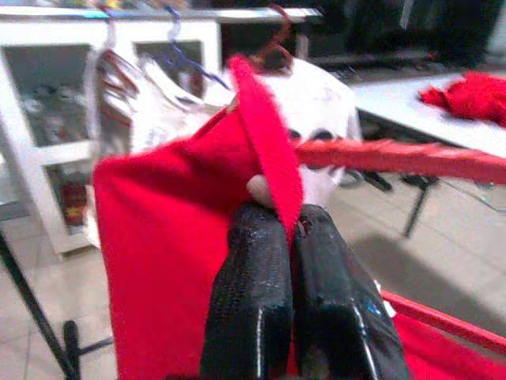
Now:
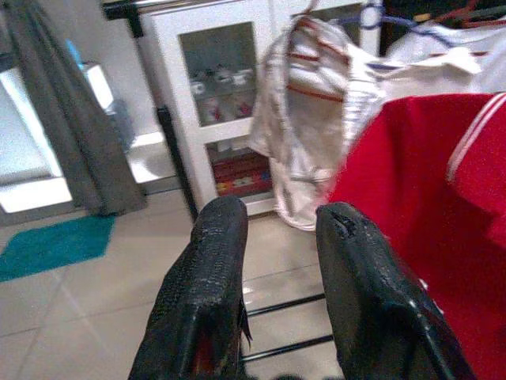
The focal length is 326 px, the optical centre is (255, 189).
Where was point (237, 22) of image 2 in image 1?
[73, 42]
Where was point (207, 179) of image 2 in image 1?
[50, 204]
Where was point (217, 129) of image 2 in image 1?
[56, 150]
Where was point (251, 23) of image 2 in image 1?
[88, 45]
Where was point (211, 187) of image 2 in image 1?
[55, 212]
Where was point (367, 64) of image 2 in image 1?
[176, 96]
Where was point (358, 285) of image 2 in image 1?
on the gripper
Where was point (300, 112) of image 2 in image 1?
[115, 137]
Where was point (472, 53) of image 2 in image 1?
hidden
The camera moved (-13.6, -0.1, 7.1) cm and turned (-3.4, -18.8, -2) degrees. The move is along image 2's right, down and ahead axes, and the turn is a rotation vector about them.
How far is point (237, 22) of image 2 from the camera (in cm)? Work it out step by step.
In image 1: (73, 42)
Lens distortion: small
With the camera's turn undone = (73, 42) rotated by (3.4, 18.8, 2) degrees = (197, 32)
Parallax in x = 197 - 237 = -40 px
Pixels from centre = 197 - 255 = -58 px
Depth = (focal length × move right - pixels from centre × move ahead) / parallax = (326 × (-13.6) - (-58) × 7.1) / (-40) = (-4433.6 - (-411.8)) / (-40) = -4021.8 / (-40) = 100.5 cm
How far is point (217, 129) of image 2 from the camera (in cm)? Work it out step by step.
In image 1: (56, 150)
Lens distortion: small
With the camera's turn undone = (56, 150) rotated by (3.4, 18.8, 2) degrees = (183, 132)
Parallax in x = 183 - 217 = -34 px
Pixels from centre = 183 - 255 = -72 px
Depth = (focal length × move right - pixels from centre × move ahead) / parallax = (326 × (-13.6) - (-72) × 7.1) / (-34) = (-4433.6 - (-511.2)) / (-34) = -3922.4 / (-34) = 115.4 cm
